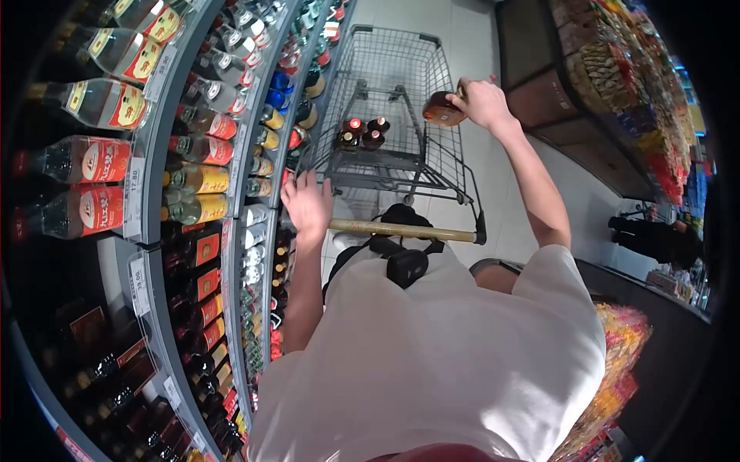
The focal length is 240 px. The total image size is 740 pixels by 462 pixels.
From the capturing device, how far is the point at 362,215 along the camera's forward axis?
1.50m

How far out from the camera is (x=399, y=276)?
1.243 ft

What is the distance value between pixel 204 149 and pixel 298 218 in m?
0.28

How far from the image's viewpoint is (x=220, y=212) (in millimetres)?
544

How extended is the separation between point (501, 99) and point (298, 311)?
569 mm

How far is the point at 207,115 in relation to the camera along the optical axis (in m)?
0.41

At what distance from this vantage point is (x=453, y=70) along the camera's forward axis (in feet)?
3.95

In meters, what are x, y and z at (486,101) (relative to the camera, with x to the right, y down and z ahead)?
(0.238, -0.248, 0.347)

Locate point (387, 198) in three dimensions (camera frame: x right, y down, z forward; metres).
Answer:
(0.161, -0.205, 1.364)

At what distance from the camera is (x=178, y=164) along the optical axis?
0.44 metres

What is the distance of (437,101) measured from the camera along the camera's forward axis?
481 millimetres

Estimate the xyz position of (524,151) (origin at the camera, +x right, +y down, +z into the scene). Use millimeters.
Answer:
(282, -140, 317)

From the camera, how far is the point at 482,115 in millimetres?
356

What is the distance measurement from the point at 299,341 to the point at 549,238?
518 millimetres

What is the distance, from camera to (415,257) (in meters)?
0.41
